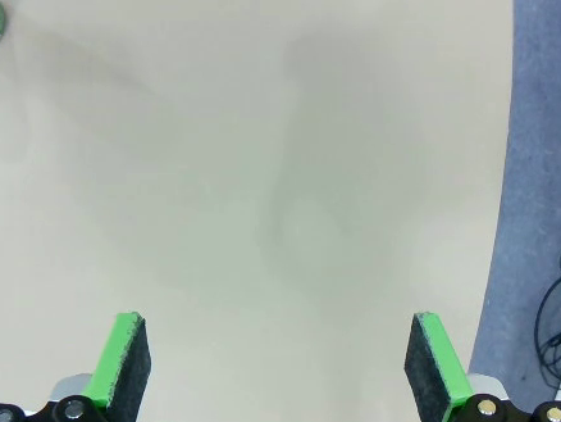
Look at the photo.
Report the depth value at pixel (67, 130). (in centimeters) around 35.9 cm
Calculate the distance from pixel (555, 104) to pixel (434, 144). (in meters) around 1.218 m
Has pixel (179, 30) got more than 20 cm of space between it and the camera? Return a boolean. true
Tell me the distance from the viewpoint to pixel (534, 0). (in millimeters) around 1227 mm
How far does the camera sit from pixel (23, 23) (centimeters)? around 33.8 cm
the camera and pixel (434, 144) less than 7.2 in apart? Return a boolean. false
